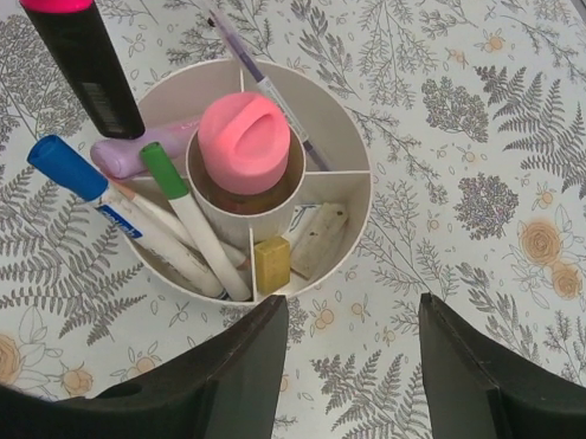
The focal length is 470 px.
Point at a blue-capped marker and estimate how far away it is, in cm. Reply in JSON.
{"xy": [52, 156], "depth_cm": 20.0}
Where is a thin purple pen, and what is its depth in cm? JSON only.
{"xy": [229, 36], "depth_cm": 27.3}
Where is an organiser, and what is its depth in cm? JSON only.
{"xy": [181, 95], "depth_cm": 28.1}
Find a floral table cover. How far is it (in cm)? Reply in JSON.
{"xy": [534, 204], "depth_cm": 41.4}
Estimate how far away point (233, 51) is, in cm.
27.3
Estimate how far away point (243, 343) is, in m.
0.10
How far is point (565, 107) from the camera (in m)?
0.44
